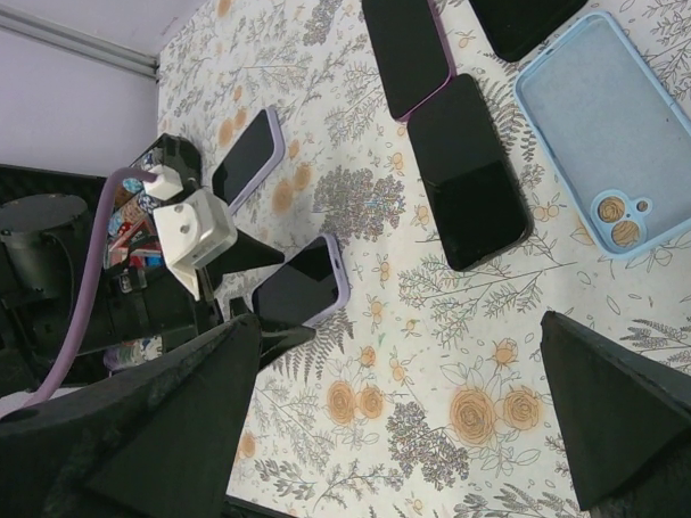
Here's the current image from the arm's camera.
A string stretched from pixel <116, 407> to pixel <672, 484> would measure 0.088 m.
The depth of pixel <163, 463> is 0.094 m.
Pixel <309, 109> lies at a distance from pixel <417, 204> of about 0.201 m.
